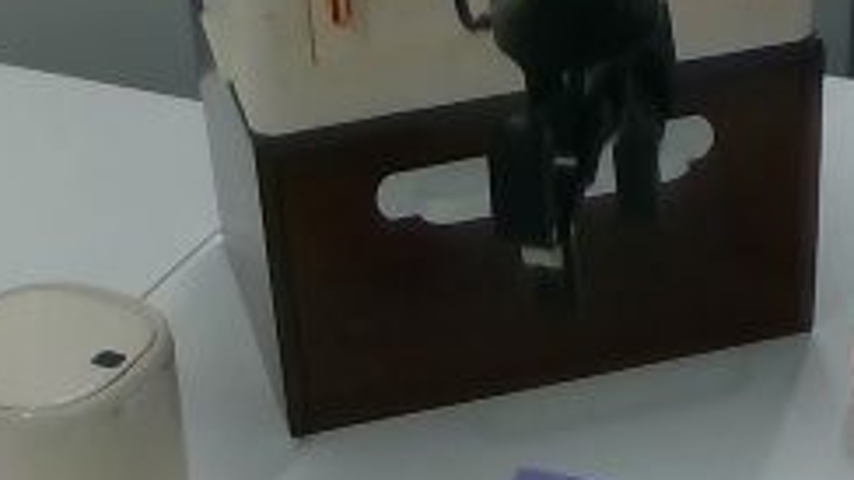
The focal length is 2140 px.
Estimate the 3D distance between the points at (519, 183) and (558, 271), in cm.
5.5
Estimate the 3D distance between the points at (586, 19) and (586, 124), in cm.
5.5
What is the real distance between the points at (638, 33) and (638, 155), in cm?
11.2
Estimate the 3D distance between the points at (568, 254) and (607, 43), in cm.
9.9
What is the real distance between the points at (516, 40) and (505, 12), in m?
0.01
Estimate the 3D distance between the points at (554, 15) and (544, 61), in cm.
2.3
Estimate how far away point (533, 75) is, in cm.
93.5
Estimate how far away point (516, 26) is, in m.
0.93
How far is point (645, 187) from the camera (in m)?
1.04
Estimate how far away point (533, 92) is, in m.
0.94
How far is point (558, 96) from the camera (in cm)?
93.2
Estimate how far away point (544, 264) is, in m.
0.96
